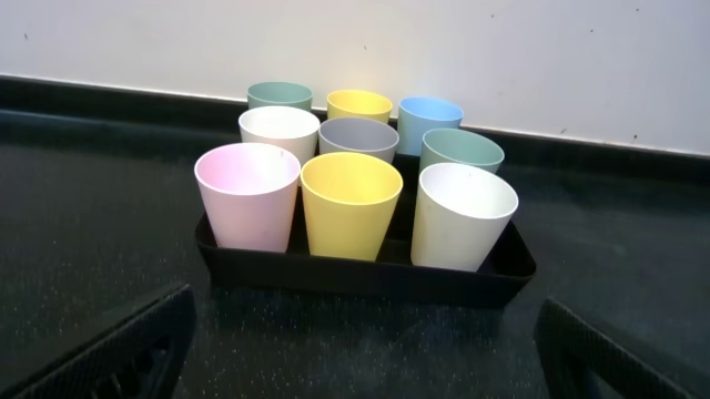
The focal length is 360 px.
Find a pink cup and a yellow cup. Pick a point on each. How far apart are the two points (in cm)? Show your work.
Pink cup: pixel (247, 172), depth: about 28.7 cm
Yellow cup: pixel (351, 182), depth: about 29.3 cm
Offset across the image: about 8.3 cm
Depth offset = 29.3 - 28.7 = 0.6 cm
Total distance = sqrt(offset across the image^2 + depth offset^2) = sqrt(8.3^2 + 0.6^2) = 8.3 cm
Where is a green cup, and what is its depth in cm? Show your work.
Position in the image: (457, 145)
Opposite edges: (422, 150), (503, 151)
Size in pixels = sqrt((503 - 422)^2 + (151 - 150)^2) = 81 px
Physical size: about 7.8 cm
Depth = focal length * physical size / size in pixels = 360 * 7.8 / 81 = 34.7 cm
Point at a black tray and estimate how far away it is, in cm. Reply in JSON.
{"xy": [385, 277], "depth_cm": 27.0}
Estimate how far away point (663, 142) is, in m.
0.492
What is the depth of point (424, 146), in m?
0.328
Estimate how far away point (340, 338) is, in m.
0.253
